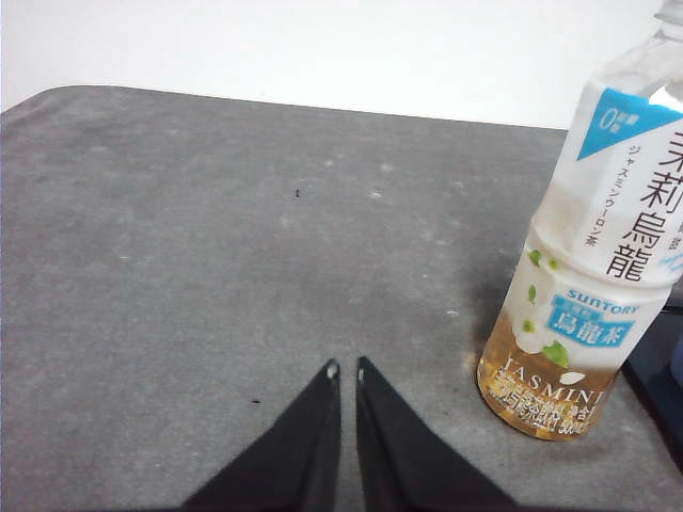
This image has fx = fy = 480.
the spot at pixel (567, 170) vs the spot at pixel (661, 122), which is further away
the spot at pixel (567, 170)
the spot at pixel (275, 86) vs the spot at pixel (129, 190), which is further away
the spot at pixel (275, 86)
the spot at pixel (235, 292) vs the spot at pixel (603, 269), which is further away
the spot at pixel (235, 292)
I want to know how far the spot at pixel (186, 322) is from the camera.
11.9 inches
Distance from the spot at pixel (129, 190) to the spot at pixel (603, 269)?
15.3 inches
